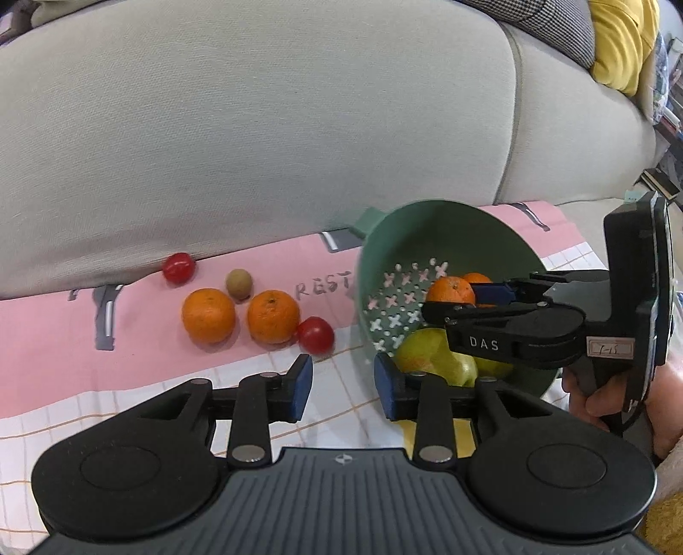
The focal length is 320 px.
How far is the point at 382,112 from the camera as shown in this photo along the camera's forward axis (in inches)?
11.63

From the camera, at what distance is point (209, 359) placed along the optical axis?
0.799 feet

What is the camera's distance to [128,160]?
219 mm

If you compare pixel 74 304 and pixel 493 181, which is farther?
pixel 493 181

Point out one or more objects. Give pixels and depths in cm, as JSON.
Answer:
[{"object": "mandarin", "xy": [450, 289], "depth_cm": 24.2}, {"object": "small brown fruit", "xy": [238, 283], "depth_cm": 27.1}, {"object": "red tomato", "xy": [316, 335], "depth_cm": 25.1}, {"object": "cloth", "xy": [342, 401], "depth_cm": 24.1}, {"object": "grey sofa cushion", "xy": [256, 128], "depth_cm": 25.7}]

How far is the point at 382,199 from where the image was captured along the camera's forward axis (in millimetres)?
359

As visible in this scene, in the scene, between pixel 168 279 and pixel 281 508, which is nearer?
pixel 281 508

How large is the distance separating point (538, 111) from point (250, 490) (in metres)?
0.55

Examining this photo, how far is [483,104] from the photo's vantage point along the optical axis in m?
0.34

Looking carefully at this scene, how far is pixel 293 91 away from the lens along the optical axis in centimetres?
25.0

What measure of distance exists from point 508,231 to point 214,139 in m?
0.28

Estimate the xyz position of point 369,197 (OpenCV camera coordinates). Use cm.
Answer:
(2.7, -9.5, 34.9)

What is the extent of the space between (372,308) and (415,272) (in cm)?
6.5

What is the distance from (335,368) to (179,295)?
0.534ft

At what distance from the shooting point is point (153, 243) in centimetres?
27.5

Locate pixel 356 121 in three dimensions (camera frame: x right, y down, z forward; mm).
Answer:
(10, -160, 291)

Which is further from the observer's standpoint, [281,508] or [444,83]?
[444,83]

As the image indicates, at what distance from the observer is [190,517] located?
3.9 centimetres
